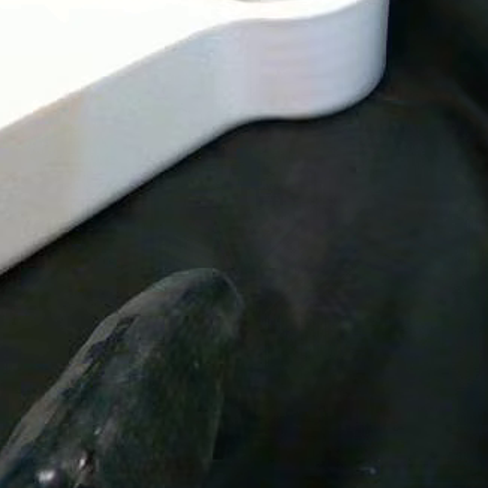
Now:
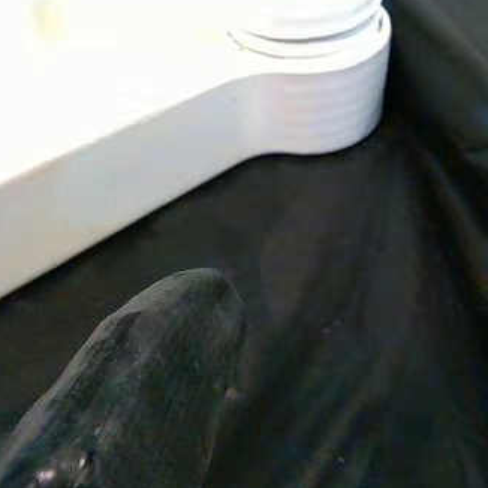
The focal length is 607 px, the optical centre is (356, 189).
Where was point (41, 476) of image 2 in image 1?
on the gripper
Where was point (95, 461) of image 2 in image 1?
on the gripper
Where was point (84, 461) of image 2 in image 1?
on the gripper
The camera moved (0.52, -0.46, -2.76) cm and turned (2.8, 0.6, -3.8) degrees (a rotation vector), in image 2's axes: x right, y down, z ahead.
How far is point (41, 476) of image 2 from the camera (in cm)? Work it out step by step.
Match in image 1: it moves with the camera, so can't triangulate
Depth ≈ 5.7 cm
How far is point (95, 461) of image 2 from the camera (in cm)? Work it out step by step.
Match in image 1: it moves with the camera, so can't triangulate
Depth ≈ 5.9 cm
